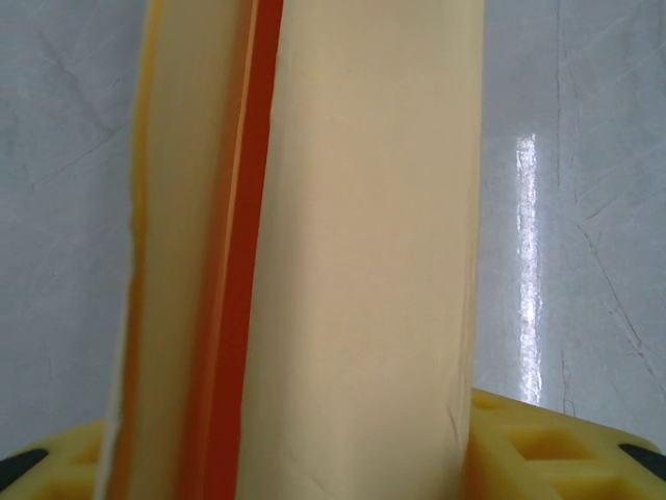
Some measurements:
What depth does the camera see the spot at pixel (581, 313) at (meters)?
0.165 m
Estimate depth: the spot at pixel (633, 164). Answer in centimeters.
17.4 cm
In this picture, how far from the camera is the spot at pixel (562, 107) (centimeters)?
18.0 cm
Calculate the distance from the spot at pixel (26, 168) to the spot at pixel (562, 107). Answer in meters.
0.242 m
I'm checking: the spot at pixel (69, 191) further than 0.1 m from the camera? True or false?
True
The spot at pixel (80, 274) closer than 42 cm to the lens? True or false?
True
